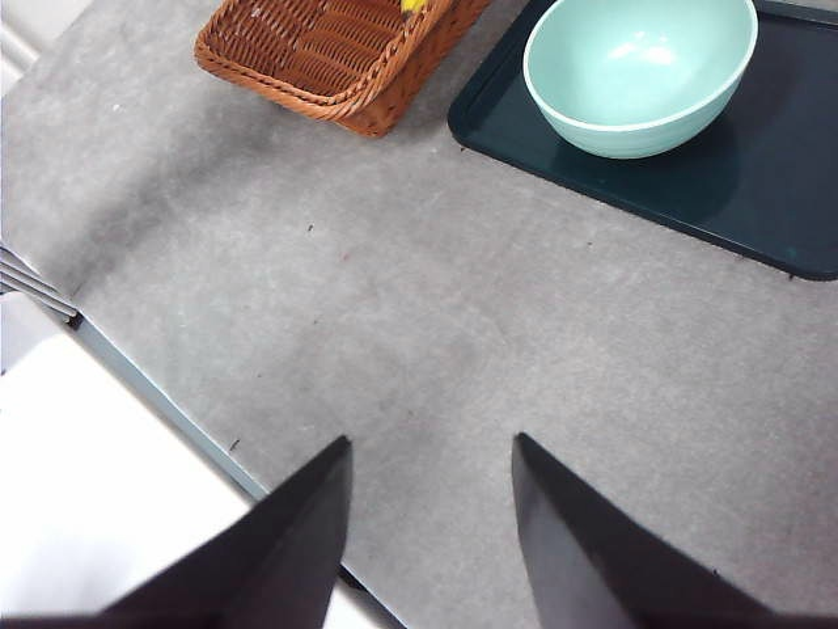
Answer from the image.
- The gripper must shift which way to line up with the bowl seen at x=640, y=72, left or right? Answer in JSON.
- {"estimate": "right"}
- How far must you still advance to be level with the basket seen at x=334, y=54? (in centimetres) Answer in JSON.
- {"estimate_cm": 42.3}
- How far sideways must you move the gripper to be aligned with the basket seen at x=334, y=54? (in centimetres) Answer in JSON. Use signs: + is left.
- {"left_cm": 7.7}
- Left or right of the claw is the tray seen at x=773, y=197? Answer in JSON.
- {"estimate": "right"}
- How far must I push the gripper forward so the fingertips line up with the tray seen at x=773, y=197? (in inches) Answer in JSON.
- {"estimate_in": 8.4}
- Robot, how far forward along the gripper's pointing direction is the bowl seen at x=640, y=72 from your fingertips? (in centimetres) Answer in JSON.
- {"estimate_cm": 29.8}
